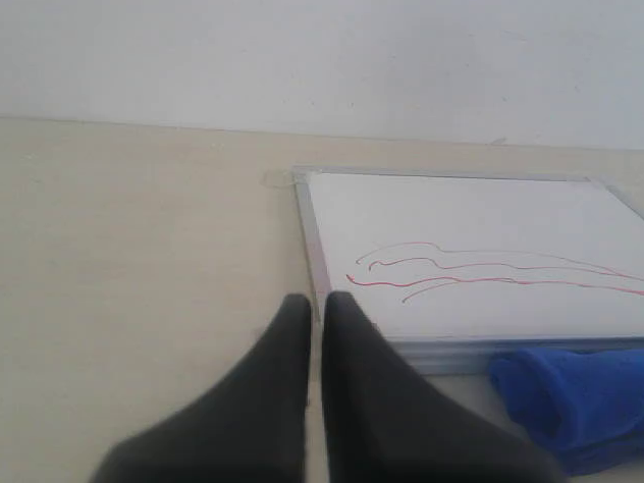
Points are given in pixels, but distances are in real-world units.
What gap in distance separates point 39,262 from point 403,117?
1.564 feet

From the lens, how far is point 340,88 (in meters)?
0.65

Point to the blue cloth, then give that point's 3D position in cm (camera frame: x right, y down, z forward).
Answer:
(572, 399), at (14.1, 8.9, 29.0)

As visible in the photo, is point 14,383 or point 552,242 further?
point 552,242

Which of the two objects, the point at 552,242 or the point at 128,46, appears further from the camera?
the point at 128,46

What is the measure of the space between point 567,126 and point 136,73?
59.4 centimetres

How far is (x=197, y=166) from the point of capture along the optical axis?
57.2 centimetres

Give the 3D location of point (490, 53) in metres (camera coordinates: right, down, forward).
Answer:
(0.217, -0.242, 0.640)

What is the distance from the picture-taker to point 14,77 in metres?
0.59

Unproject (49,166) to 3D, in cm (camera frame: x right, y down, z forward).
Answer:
(-28.9, -8.0, 53.2)

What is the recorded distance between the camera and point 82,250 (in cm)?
43.3

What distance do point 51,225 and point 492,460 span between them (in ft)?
1.57

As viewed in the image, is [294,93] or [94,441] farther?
[294,93]

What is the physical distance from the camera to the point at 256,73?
24.47 inches

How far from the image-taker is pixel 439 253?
1.532 ft

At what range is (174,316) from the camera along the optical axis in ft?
1.27

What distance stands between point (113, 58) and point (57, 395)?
42.2cm

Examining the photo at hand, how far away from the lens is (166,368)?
0.35 m
